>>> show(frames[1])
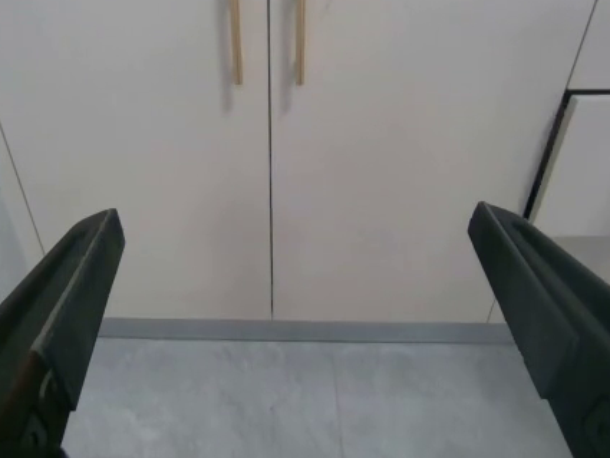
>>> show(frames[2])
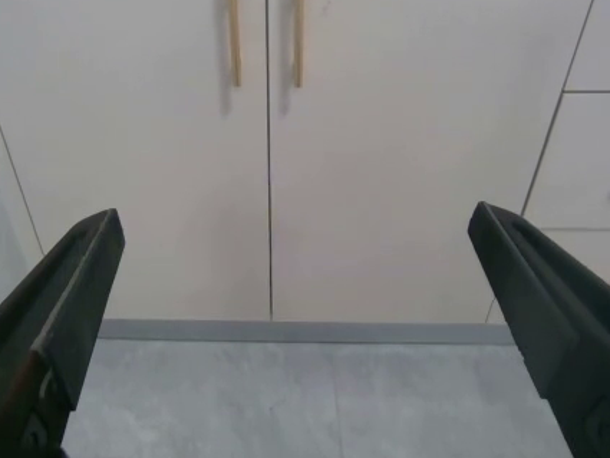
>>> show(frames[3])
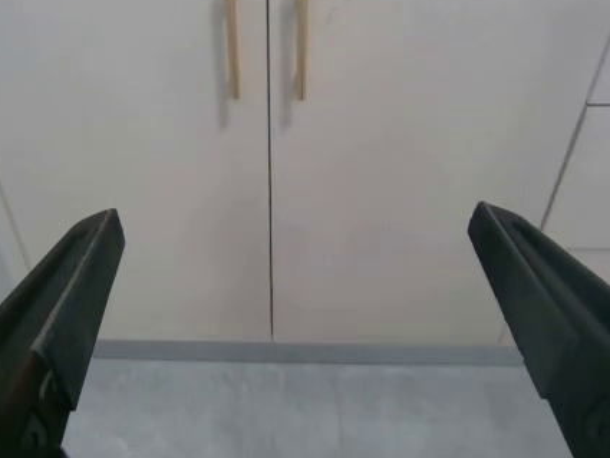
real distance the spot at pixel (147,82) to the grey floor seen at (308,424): 63.4 centimeters
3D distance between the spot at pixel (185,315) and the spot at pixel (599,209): 67.4 centimeters
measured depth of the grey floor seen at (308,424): 84.5 centimeters
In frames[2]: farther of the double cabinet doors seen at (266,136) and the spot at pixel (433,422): the spot at pixel (433,422)
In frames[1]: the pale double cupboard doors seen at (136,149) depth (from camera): 68.7 centimeters
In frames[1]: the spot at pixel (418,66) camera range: 64.9 centimeters
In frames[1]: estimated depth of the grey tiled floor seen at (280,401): 88.1 centimeters
